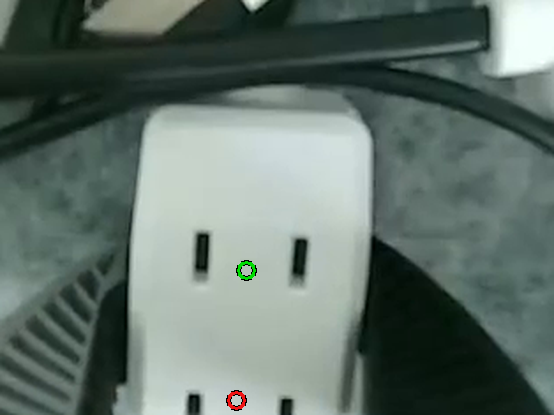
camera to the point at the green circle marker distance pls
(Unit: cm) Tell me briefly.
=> About 10.6 cm.
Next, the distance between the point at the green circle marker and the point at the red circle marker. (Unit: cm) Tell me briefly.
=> My estimate is 1.9 cm.
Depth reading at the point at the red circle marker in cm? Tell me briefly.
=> Estimated at 11.2 cm.
